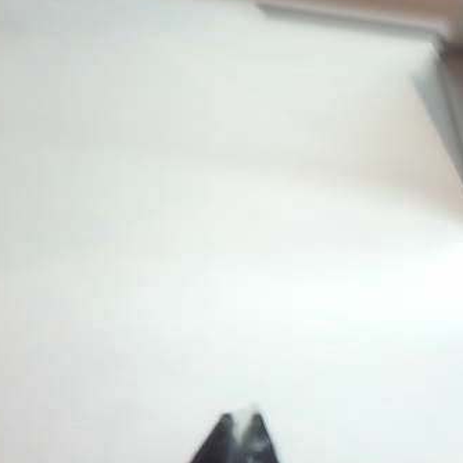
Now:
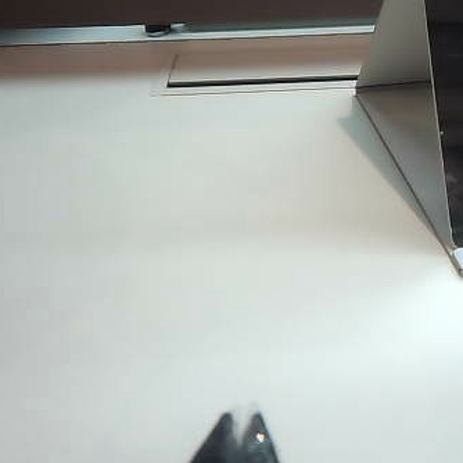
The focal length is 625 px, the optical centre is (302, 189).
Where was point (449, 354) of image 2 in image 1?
out of view
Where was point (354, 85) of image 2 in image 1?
[433, 42]
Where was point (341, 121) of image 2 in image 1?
[415, 77]
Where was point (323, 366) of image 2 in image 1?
[356, 300]
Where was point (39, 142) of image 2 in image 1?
[139, 43]
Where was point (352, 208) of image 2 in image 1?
[408, 165]
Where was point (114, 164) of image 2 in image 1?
[202, 79]
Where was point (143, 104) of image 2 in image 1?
[235, 23]
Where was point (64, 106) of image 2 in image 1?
[163, 11]
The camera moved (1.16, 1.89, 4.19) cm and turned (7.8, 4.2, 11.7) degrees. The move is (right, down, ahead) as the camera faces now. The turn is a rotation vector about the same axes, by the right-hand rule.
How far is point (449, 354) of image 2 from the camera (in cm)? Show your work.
Match in image 1: out of view, so can't triangulate
Depth ~ 29.1 cm
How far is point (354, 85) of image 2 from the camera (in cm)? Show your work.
Match in image 1: (433, 42)
Lens distortion: small
Without the rotation = (433, 42) rotated by (-7.8, -4.2, -11.7) degrees = (361, 112)
Disparity in y = 112 - 85 = 27 px
Pixels from centre = 112 - 189 = -77 px
Depth = (focal length * move down - pixels from centre * move ahead) / disparity = (625 * 1.89 - (-77) * 4.19) / 27 = (1181.25 - (-322.63)) / 27 = 1503.88 / 27 = 55.7 cm
